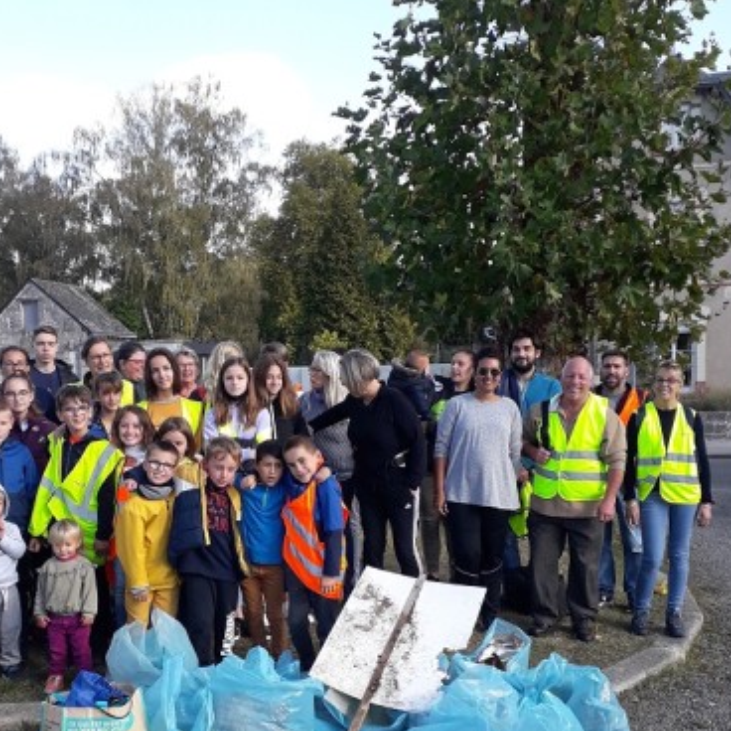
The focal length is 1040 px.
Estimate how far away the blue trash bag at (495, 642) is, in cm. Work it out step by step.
Opposite edges: (449, 662), (530, 660)
True span ~ 37.3 cm
Span in pixels = sqrt((530 - 449)**2 + (662 - 660)**2) = 81 px
Distance from the camera = focal length * true span / span in pixels = 1040 * 37.3 / 81 = 478.9 cm
